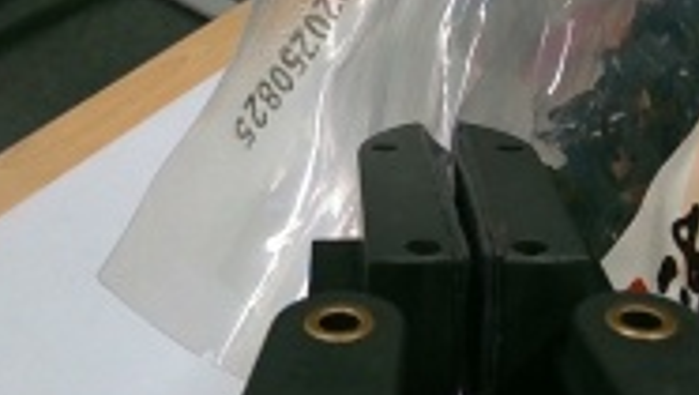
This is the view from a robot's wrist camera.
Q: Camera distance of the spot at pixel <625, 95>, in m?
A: About 0.130 metres
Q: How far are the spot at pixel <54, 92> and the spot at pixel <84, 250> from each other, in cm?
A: About 140.1 centimetres
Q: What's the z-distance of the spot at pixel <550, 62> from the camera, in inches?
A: About 5.1 inches
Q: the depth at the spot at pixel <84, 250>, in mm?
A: About 412 millimetres
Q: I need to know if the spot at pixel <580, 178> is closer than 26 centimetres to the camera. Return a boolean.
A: True
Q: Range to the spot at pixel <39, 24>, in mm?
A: About 1913 millimetres
